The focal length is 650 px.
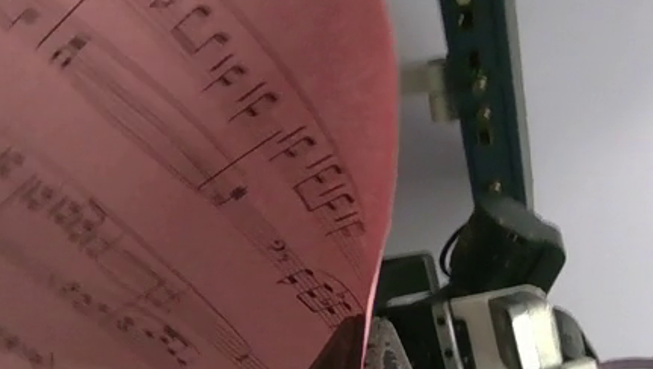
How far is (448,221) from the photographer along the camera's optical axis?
0.866 m

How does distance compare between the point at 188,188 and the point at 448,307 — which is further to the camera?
the point at 448,307

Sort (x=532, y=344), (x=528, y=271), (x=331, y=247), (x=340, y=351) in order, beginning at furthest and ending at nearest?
(x=528, y=271) → (x=532, y=344) → (x=331, y=247) → (x=340, y=351)

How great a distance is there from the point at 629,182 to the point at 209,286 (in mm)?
761

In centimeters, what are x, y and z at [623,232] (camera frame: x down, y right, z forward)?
(6.0, 38.2, 80.1)

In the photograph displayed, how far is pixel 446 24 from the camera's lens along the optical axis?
45.2cm

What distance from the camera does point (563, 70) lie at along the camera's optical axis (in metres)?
0.839

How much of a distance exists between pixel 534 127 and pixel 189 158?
0.751 metres

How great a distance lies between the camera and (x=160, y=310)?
0.569ft

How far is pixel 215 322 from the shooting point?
0.172 metres

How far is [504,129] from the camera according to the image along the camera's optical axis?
1.593 ft

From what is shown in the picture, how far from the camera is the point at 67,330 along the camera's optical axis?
0.582 ft

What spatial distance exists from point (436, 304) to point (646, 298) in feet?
1.776

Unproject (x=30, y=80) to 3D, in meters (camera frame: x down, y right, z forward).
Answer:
(-0.023, -0.067, 0.160)

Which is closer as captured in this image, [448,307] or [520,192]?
[448,307]

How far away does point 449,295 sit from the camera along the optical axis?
43.7 centimetres

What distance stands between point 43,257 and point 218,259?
0.045 metres

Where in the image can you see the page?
[59, 144]
